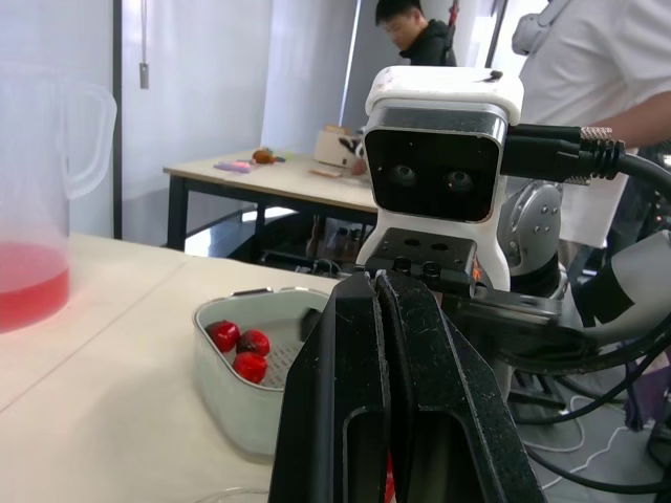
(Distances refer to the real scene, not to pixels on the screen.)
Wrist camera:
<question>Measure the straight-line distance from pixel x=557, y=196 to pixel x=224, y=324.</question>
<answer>Approximately 28.8 cm.</answer>
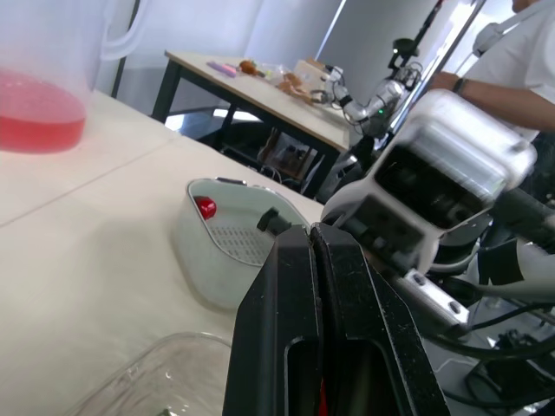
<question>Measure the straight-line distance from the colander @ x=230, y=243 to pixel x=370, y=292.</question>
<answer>Approximately 35.6 cm.</answer>
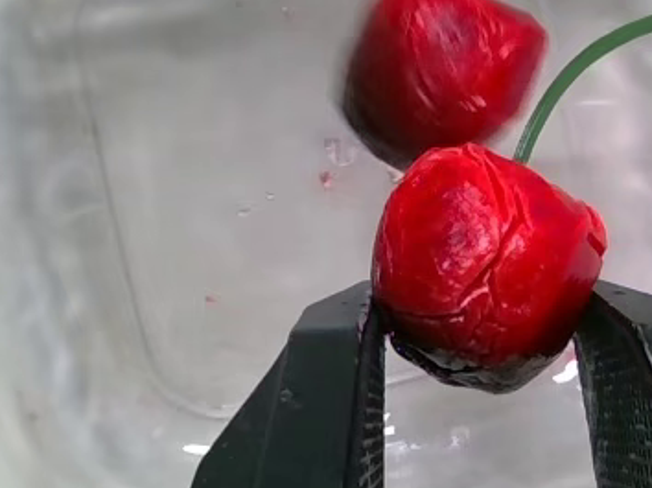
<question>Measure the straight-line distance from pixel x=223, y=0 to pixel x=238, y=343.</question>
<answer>Approximately 7.2 cm.</answer>
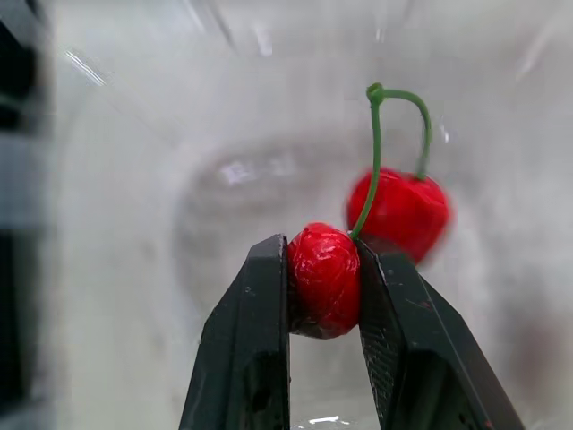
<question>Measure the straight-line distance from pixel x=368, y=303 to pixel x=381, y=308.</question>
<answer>Approximately 0.9 cm.</answer>
